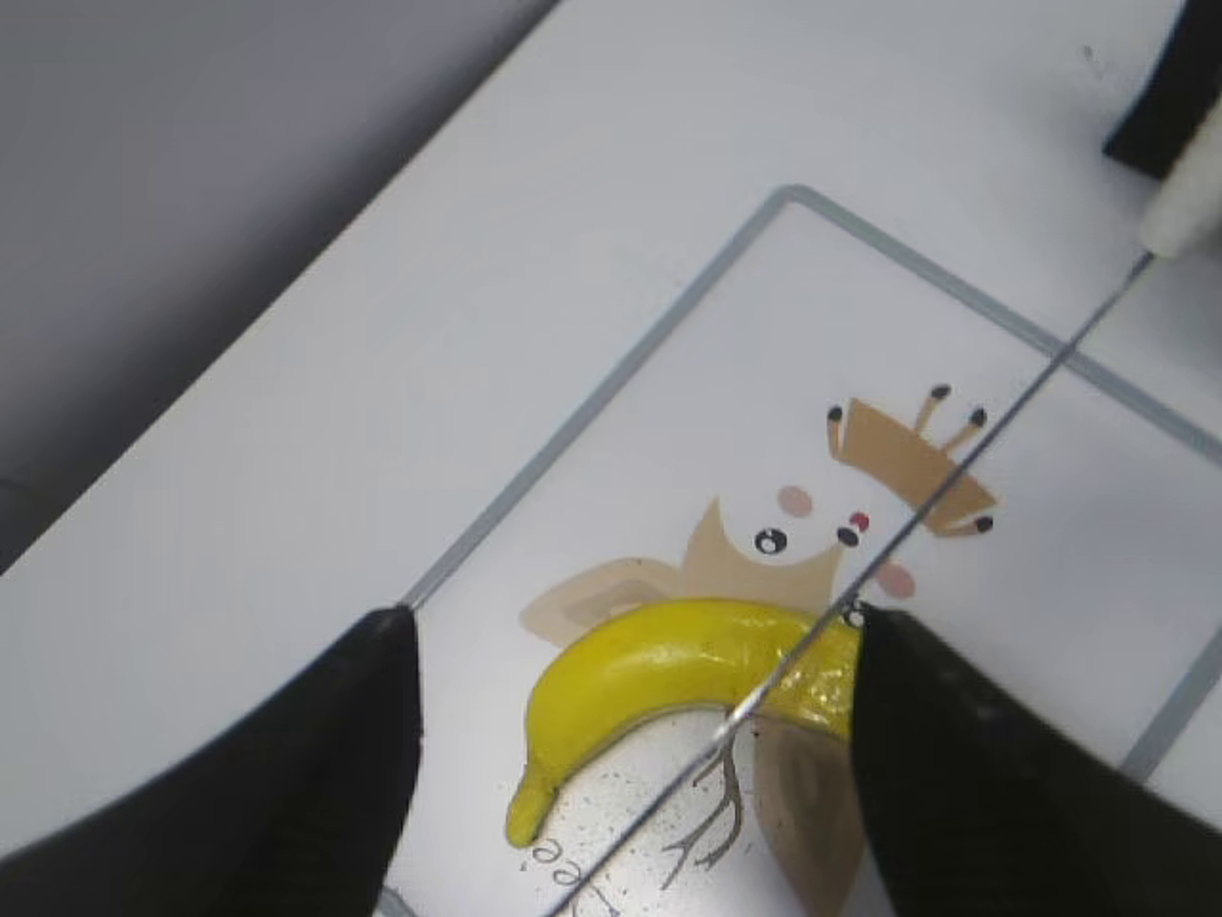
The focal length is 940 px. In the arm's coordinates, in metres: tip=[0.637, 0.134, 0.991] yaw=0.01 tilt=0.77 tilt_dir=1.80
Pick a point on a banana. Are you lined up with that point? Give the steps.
Banana: pixel (663, 658)
Where the gripper would land if it went straight down: (755, 758)
Error right in the image ~ -0.026 m
Error up in the image ~ 0.029 m
Image right, in the arm's axes = (cos(yaw), sin(yaw)) = (cos(0.01), sin(0.01)) = (1.000, 0.010)
Image up, in the arm's axes = (-sin(yaw), cos(yaw)) = (-0.010, 1.000)
Move = error right * image right + error up * image up = -0.026 * (1.000, 0.010) + 0.029 * (-0.010, 1.000) = (-0.026, 0.029) m
Target = tip + move = (0.637, 0.134) + (-0.026, 0.029) = (0.611, 0.163) m
Length of the move = sqrt((-0.026)**2 + 0.029**2) = 0.039 m
Lined up (within 0.02 m)? 0.039 >= 0.02, so no
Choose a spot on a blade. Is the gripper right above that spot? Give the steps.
Blade: pixel (749, 705)
Where the gripper would land if it went straight down: (755, 758)
Error right in the image ~ 0.000 m
Error up in the image ~ 0.015 m
Image right, in the arm's axes = (cos(yaw), sin(yaw)) = (cos(0.01), sin(0.01)) = (1.000, 0.010)
Image up, in the arm's axes = (-sin(yaw), cos(yaw)) = (-0.010, 1.000)
Move = error right * image right + error up * image up = 0.000 * (1.000, 0.010) + 0.015 * (-0.010, 1.000) = (0.000, 0.015) m
Target = tip + move = (0.637, 0.134) + (0.000, 0.015) = (0.637, 0.149) m
Length of the move = sqrt(0.000**2 + 0.015**2) = 0.015 m
Lined up (within 0.02 m)? 0.015 < 0.02, so yes
